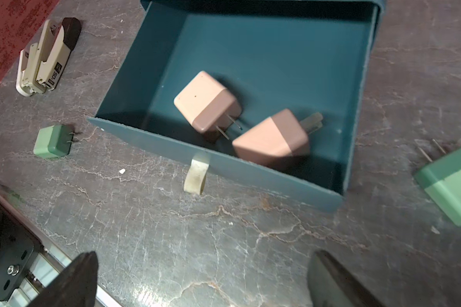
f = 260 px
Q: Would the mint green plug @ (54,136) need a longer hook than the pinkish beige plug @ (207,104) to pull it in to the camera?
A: yes
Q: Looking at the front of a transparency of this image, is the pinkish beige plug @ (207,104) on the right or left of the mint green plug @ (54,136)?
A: right
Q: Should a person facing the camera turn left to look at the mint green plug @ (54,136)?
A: no
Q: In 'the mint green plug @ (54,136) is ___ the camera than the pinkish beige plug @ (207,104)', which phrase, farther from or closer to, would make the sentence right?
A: farther from
